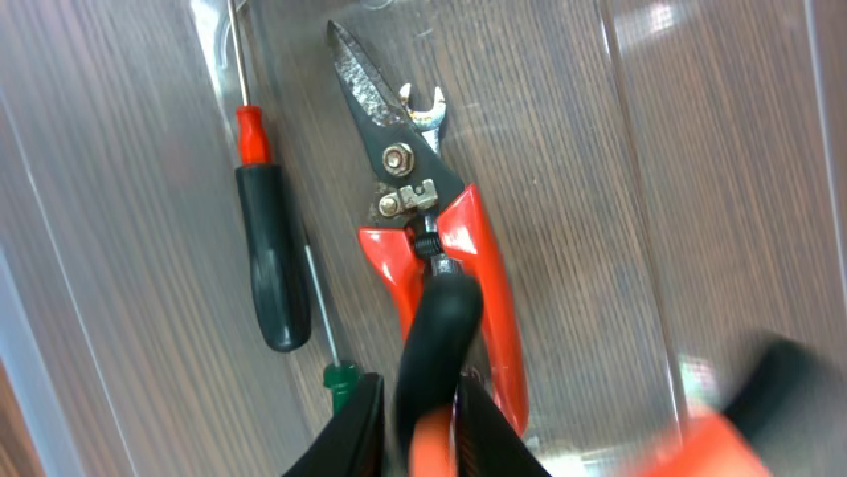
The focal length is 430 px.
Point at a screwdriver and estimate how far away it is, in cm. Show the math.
Pixel: (281, 298)
Opposite edges: (235, 180), (281, 172)
Span in the image = √((281 - 235)² + (180 - 172)²) = 47 px
Actual span ≈ 1.8 cm
Depth = focal length · actual span / span in the image = 430 · 1.8 / 47 = 16.5 cm
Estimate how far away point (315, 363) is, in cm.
19.7
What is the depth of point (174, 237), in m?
0.195
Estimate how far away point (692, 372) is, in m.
0.180
